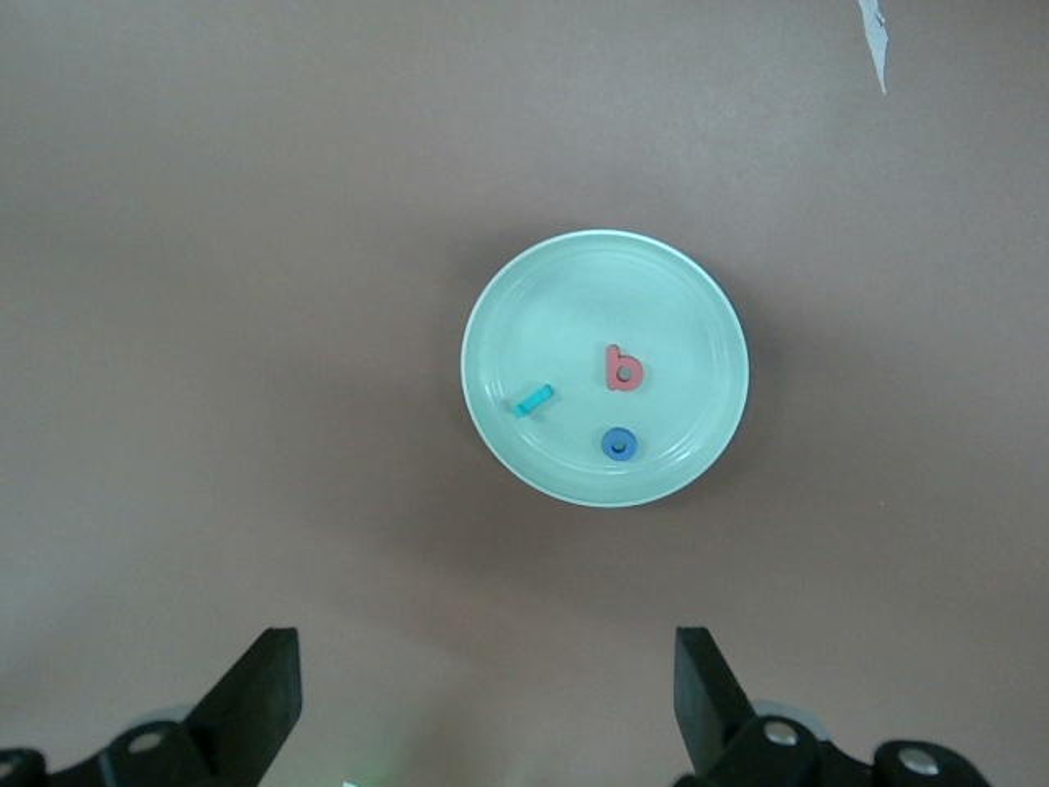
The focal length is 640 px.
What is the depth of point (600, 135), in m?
0.41
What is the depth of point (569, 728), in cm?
57.3
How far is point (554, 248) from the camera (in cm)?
42.4
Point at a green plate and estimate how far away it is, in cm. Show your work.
Location: (558, 313)
Edges: (461, 368), (748, 368)
Size in the image = 748 - 461 = 287 px
Physical size ≈ 19.7 cm
Distance = focal length · physical size / size in the image = 640 · 19.7 / 287 = 43.9 cm
